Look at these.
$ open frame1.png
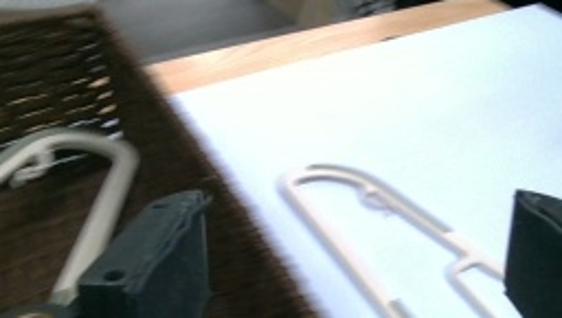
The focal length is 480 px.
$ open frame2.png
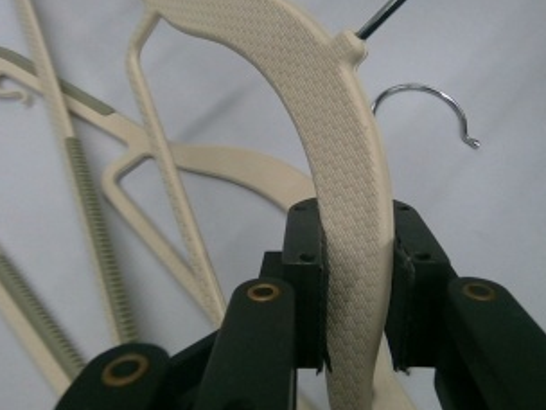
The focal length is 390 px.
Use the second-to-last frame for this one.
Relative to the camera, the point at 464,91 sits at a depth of 49.8 cm.
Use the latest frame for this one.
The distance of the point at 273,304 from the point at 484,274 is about 12.6 cm.
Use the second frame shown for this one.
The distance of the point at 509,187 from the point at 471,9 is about 11.3 cm.
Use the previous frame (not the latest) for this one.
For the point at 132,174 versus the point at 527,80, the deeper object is the point at 527,80.
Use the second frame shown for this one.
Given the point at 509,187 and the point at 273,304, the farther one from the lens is the point at 509,187.
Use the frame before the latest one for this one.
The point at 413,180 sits 38.6 cm from the camera.
